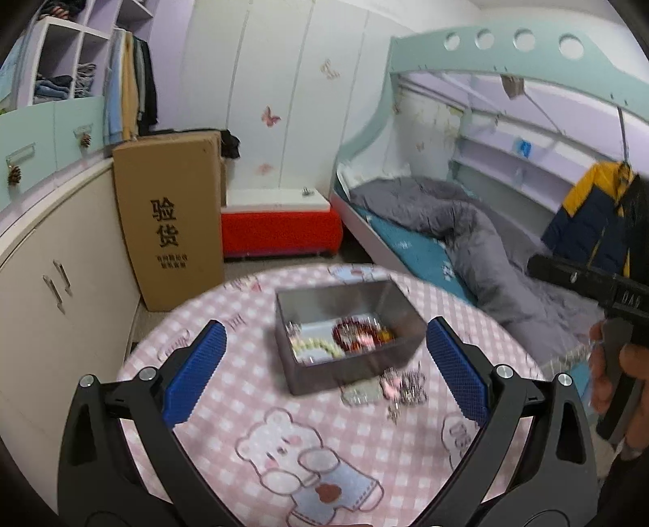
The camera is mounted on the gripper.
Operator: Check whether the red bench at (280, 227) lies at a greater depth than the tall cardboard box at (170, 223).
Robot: Yes.
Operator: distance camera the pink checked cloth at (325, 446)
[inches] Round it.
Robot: 7
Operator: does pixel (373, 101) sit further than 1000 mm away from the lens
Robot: Yes.
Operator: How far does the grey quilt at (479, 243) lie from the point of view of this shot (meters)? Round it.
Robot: 0.90
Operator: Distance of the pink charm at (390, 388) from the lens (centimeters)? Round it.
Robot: 23
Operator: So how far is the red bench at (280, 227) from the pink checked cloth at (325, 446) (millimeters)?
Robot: 1343
